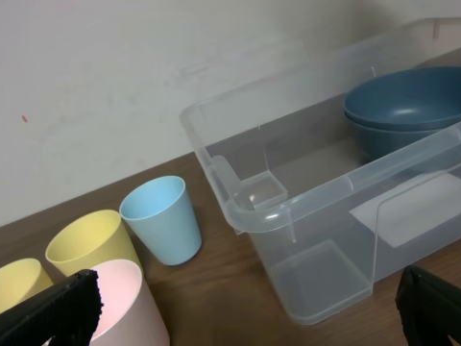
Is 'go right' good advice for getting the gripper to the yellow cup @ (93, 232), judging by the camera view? no
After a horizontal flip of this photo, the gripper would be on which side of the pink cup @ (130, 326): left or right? left
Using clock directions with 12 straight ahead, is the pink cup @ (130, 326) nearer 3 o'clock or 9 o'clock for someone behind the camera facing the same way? 9 o'clock
